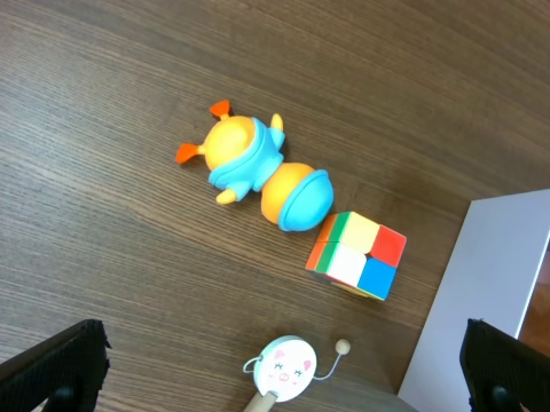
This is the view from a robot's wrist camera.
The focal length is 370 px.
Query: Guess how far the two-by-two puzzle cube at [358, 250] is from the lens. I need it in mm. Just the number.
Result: 265
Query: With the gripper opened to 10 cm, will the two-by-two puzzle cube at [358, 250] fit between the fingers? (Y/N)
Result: Y
